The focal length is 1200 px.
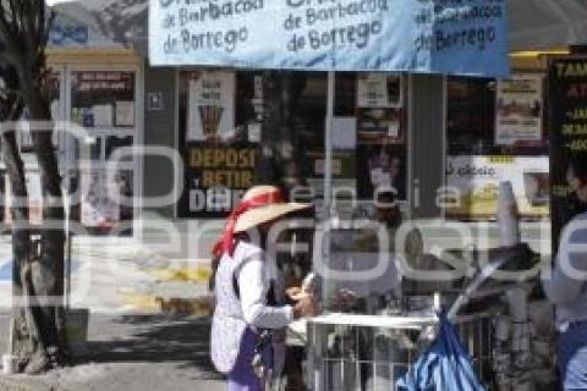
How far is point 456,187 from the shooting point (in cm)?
1546

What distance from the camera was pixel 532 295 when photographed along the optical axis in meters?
6.45

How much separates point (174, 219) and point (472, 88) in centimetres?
418

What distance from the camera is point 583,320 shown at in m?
5.71

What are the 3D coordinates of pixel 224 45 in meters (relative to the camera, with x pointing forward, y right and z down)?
(6.18, -0.36, -0.77)

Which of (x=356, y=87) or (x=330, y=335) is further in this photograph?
(x=356, y=87)

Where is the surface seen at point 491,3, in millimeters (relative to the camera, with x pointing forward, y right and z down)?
(6094, 991, -968)

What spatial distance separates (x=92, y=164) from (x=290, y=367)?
7.86 metres

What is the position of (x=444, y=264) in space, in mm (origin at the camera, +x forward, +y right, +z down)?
(7992, 999, 458)

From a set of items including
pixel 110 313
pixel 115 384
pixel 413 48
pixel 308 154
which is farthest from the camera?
pixel 308 154

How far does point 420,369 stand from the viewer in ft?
18.2

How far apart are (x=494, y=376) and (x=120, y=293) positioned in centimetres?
796

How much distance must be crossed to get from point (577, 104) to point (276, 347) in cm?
292

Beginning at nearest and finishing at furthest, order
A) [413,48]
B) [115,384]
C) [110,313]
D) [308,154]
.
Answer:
[413,48] → [115,384] → [110,313] → [308,154]

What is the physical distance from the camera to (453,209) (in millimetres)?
15448

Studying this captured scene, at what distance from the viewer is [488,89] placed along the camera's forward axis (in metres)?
15.5

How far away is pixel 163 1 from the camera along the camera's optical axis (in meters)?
6.35

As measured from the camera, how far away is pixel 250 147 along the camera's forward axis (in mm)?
15641

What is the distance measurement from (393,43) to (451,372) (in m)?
1.60

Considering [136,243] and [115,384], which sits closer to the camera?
[115,384]

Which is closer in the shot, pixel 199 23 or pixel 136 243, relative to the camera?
pixel 199 23

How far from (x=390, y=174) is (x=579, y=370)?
32.4 ft

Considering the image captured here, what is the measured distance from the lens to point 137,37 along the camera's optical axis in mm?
8606
